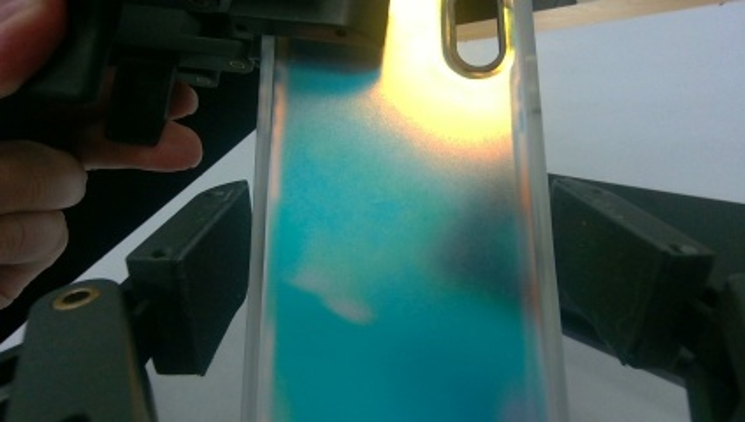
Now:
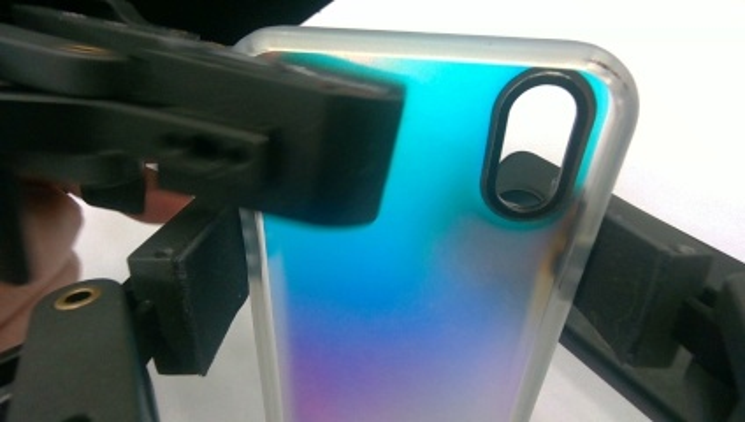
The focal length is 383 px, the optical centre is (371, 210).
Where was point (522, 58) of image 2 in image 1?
out of view
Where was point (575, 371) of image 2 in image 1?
[657, 391]
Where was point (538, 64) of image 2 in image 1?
out of view
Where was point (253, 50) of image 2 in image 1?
out of view
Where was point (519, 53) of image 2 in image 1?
out of view
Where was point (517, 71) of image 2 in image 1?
out of view
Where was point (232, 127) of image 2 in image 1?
moved
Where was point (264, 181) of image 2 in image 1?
moved
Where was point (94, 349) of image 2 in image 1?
on the gripper
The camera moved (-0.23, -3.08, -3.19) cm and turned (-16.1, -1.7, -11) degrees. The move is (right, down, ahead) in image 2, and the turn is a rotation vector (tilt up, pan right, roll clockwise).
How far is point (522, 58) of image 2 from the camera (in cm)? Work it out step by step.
In image 1: out of view, so can't triangulate
Estimated depth ≈ 6.6 cm
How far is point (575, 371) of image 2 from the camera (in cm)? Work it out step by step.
In image 1: (657, 391)
Lens distortion: small
With the camera's turn undone = (657, 391) rotated by (16.1, 1.7, 11) degrees = (617, 321)
Disparity in y = 321 - 371 = -50 px
Pixels from centre = 321 - 210 = 111 px
Depth = (focal length * move down - pixels from centre * move ahead) / disparity = (383 * (-3.08) - 111 * (-3.19)) / (-50) = (-1179.64 - (-354.09)) / (-50) = -825.55 / (-50) = 16.5 cm
